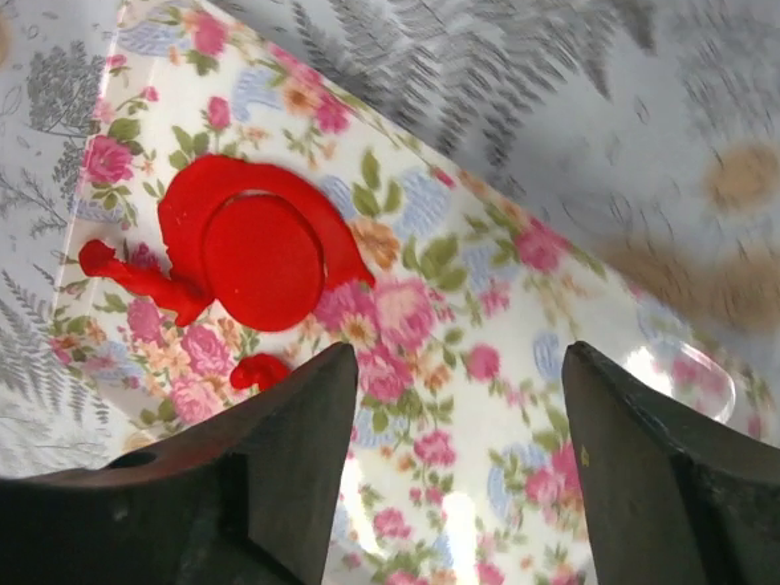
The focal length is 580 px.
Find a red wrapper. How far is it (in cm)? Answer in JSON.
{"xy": [263, 258], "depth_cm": 25.2}
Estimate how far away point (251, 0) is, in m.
0.23
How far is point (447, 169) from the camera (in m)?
0.22
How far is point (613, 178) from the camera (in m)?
0.20
